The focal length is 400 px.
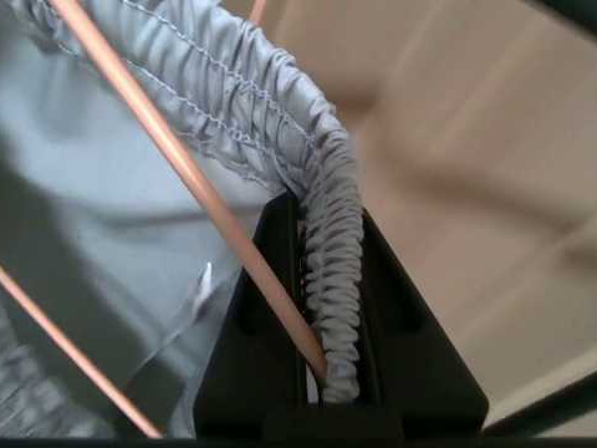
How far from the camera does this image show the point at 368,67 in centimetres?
38.1

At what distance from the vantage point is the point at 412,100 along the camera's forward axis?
400mm

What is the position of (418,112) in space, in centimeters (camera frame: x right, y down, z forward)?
(12.0, -11.1, 40.7)

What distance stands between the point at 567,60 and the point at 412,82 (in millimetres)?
133

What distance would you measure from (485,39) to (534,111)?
9.3cm

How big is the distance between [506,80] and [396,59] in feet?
0.343

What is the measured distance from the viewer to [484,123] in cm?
41.0

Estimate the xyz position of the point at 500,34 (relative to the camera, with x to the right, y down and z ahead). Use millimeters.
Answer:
(174, -163, 351)

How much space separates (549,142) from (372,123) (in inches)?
7.06

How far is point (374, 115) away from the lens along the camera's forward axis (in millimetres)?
414

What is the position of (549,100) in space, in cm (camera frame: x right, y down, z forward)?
(23.7, -11.7, 38.7)

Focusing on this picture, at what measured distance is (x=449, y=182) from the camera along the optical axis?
1.509ft

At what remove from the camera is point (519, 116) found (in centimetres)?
40.0

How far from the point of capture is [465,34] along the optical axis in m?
0.353

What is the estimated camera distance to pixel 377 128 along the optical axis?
1.394 ft

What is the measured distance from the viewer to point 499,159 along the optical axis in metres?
0.436
